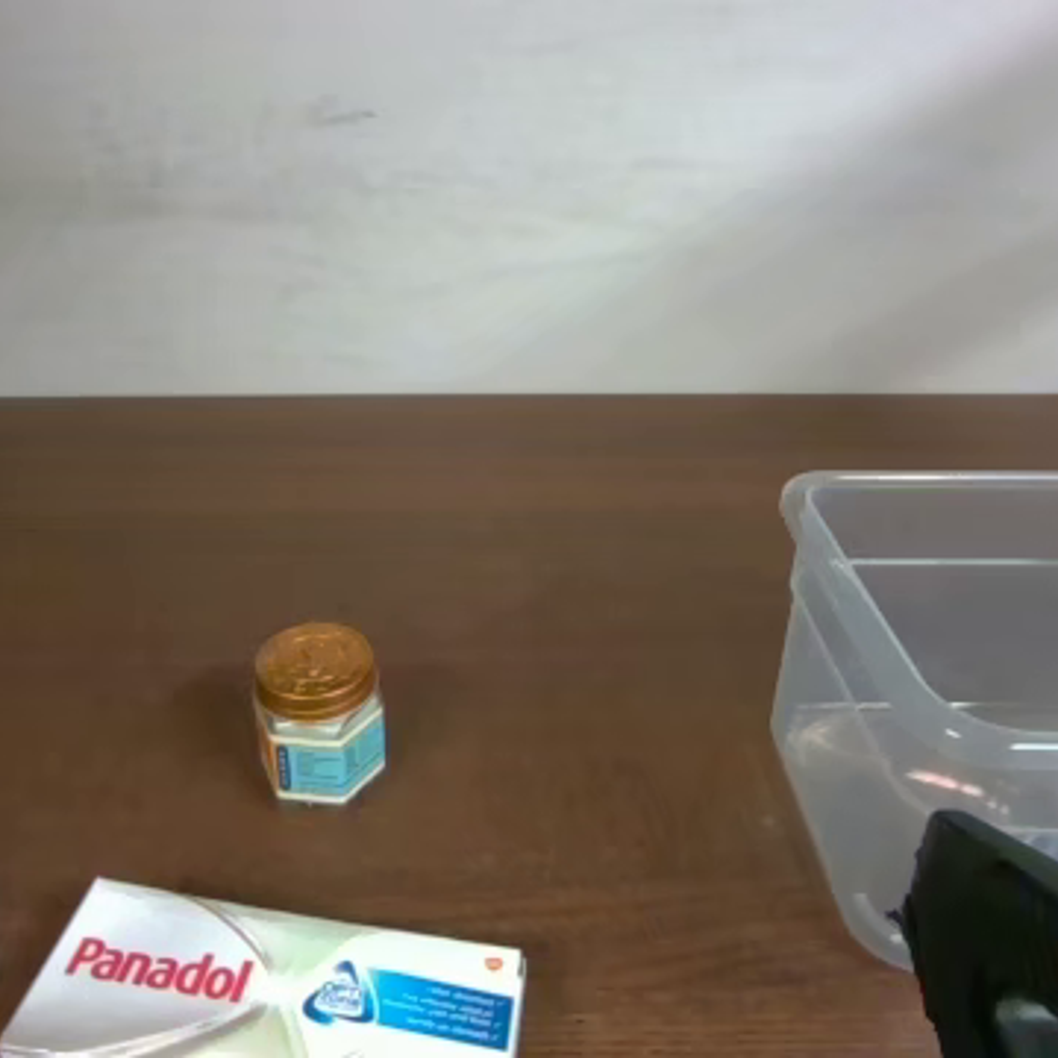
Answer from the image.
Which side edge of the image is the jar close to, right or left?
left

If only the right half of the picture were kept, would the jar be cropped out?
yes

